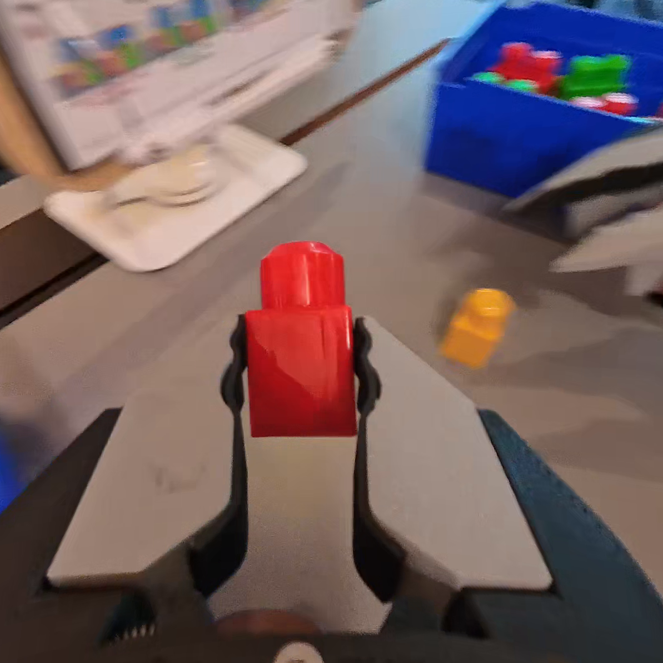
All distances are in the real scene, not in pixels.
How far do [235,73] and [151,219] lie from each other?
0.163 m

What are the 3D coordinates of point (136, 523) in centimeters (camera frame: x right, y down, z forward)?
(-3.1, 3.0, 6.6)

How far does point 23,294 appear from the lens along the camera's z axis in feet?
1.207

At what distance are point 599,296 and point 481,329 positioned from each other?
15.2 cm

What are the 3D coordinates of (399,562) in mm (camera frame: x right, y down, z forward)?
(10, 36, 67)

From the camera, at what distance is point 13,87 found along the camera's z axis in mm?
230

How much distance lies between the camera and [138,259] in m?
0.396

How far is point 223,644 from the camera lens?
0.049m

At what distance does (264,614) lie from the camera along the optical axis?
0.237 meters

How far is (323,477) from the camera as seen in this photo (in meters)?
0.290

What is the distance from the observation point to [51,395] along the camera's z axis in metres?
0.311

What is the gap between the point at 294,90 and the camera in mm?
605

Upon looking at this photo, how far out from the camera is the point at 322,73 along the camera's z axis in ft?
2.089

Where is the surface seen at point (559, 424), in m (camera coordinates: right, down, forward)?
(0.160, 0.068, 0.326)
